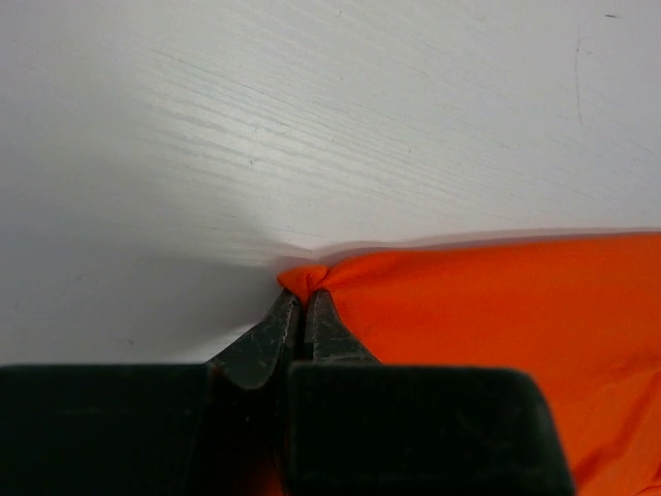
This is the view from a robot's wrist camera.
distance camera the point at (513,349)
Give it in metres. Around 0.219 metres
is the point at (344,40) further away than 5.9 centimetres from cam Yes
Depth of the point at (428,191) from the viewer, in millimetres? Around 167 millimetres
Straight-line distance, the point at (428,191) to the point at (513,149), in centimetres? Around 5.1 centimetres
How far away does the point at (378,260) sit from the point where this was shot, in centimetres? Around 16.0 centimetres
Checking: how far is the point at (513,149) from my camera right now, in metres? Around 0.183 metres
